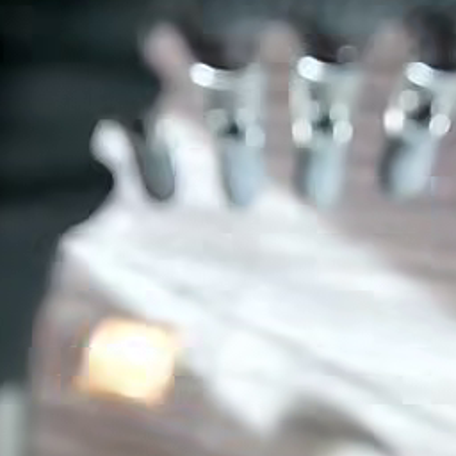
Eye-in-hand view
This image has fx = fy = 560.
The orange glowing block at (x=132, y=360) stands 1 inch high.
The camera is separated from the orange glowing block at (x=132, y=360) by 23 inches.
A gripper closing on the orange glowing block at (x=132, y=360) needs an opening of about 4 inches.
